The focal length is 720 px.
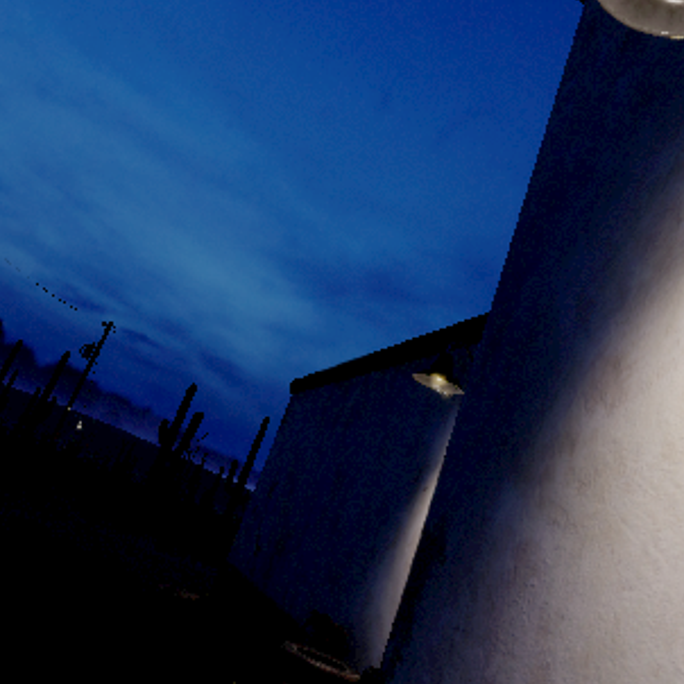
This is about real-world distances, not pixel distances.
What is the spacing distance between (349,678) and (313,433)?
19.4 feet

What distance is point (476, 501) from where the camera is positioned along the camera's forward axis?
2.70 m

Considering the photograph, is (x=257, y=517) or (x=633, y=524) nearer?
(x=633, y=524)

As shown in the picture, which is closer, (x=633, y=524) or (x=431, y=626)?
(x=633, y=524)

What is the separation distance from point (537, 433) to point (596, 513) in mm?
459

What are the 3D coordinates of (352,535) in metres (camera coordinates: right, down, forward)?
(0.13, 2.07, 8.29)

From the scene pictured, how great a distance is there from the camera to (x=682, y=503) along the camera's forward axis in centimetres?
180

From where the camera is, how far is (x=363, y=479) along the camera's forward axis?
8683 millimetres

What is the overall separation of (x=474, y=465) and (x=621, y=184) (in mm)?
1179

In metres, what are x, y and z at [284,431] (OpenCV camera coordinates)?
(-1.03, 1.55, 13.54)

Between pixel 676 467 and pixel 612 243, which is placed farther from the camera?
pixel 612 243

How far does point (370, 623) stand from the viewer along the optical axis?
275 inches

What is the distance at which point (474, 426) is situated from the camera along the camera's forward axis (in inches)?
116

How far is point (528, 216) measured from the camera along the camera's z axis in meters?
3.26

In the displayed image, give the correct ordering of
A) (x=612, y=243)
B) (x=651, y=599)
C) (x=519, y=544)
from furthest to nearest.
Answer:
(x=612, y=243) > (x=519, y=544) > (x=651, y=599)

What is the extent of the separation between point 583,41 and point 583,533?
2.52 metres

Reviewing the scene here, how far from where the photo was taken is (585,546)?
206cm

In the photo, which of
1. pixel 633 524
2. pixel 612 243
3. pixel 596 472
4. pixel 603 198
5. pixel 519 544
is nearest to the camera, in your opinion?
pixel 633 524

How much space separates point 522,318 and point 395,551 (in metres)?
4.65

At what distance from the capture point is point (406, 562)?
267 inches

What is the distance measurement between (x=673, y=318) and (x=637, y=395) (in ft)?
0.79

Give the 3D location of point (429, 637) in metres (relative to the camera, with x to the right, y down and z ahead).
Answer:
(0.30, 1.00, 2.64)

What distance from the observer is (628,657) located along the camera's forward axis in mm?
1782
